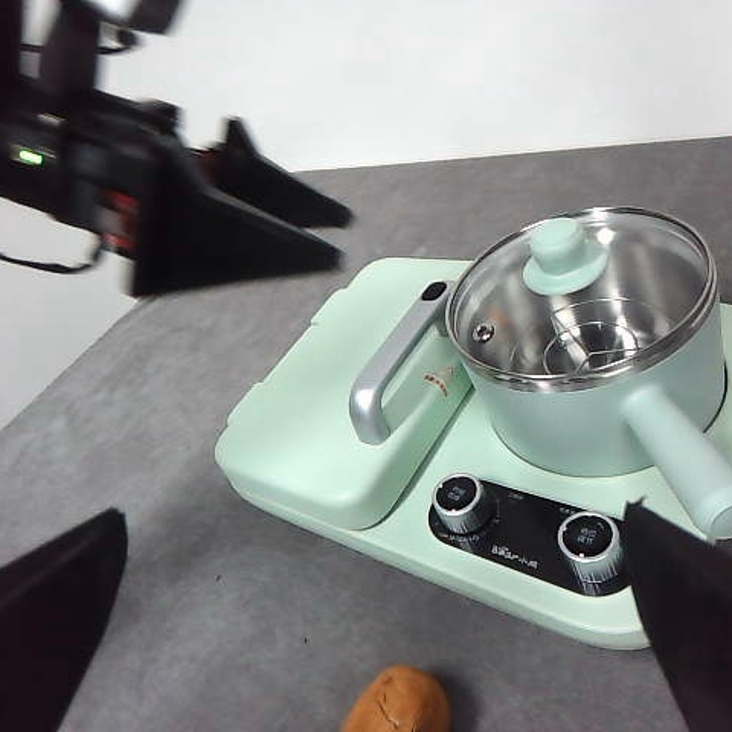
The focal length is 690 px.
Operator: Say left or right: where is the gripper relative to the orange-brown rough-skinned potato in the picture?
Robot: left
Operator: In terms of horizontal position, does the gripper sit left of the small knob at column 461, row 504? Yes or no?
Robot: yes
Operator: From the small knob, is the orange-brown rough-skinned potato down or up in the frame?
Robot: down
